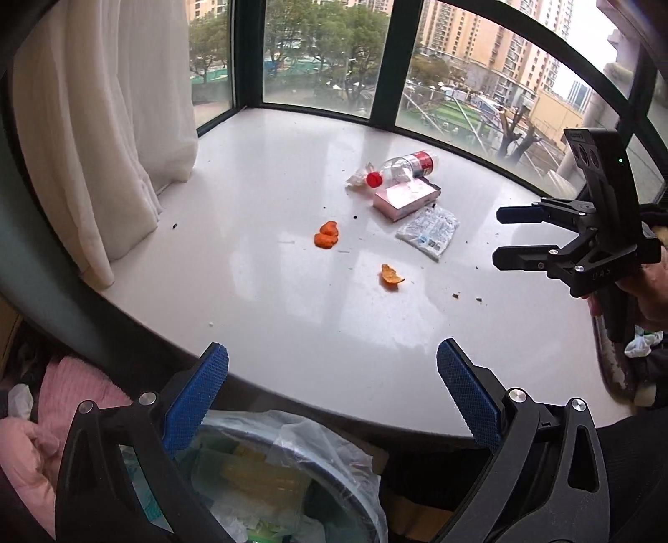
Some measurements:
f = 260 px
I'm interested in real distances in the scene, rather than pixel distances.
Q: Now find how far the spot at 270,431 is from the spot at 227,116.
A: 35 inches.
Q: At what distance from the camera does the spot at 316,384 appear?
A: 11 inches.
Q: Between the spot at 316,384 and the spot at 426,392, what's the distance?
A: 5 inches.
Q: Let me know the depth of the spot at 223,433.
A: 6 inches.
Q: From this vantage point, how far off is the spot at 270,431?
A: 6 inches.
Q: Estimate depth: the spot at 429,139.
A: 28 inches.
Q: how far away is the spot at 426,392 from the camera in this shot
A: 11 inches.
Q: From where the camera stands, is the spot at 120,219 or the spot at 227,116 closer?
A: The spot at 120,219.
